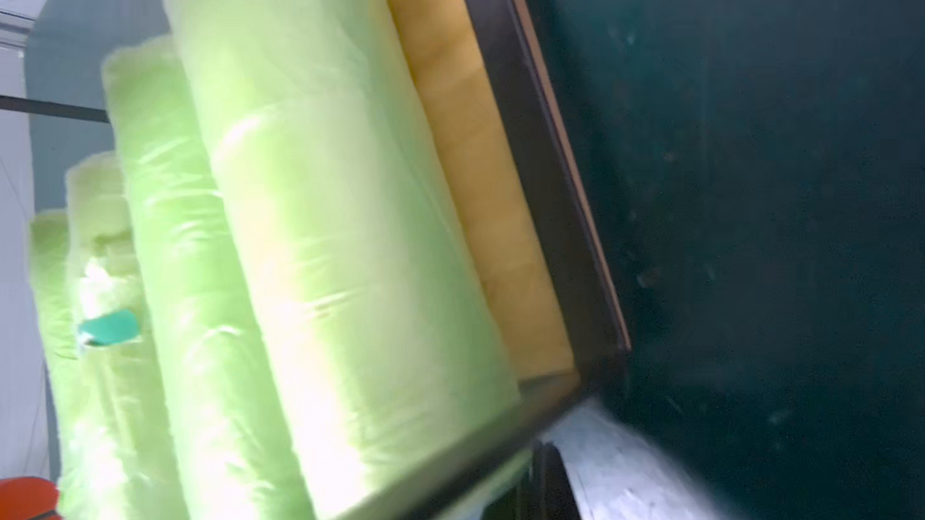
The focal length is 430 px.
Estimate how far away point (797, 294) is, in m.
0.09
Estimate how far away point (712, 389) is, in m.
0.09
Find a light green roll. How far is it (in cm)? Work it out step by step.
Pixel: (379, 331)
Opposite edges: (228, 216), (432, 148)
Apparent size = √((432 - 228)² + (216 - 148)²) = 215 px
Real size ≈ 4.8 cm
Depth = focal length × real size / apparent size = 430 × 4.8 / 215 = 9.6 cm
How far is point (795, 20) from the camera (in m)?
0.09
